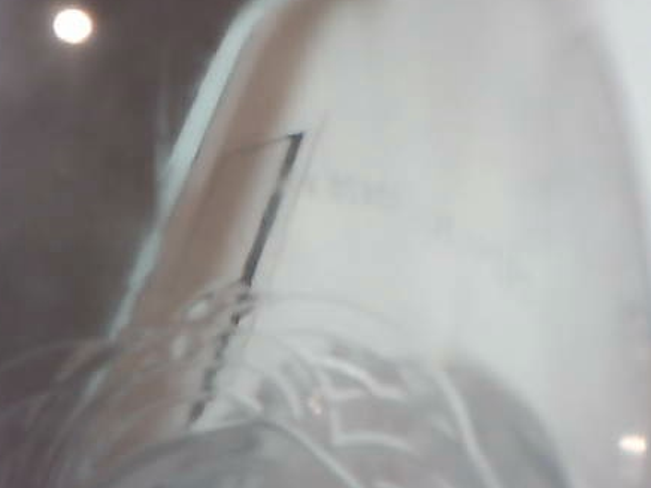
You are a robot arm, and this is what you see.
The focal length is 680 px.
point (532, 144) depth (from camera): 22.9 centimetres
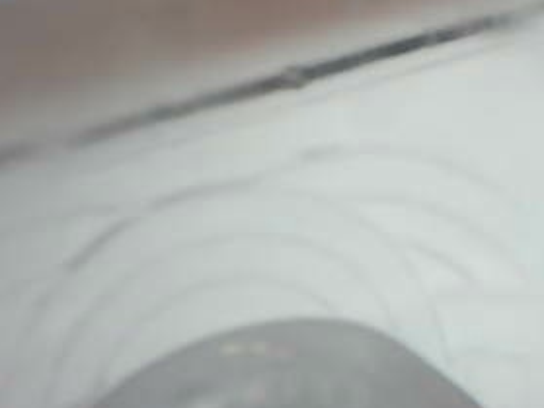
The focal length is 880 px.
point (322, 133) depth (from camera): 38.5 centimetres
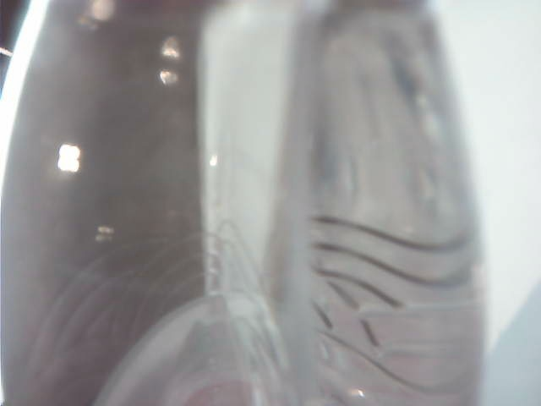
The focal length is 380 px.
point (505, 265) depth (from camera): 16.6 centimetres
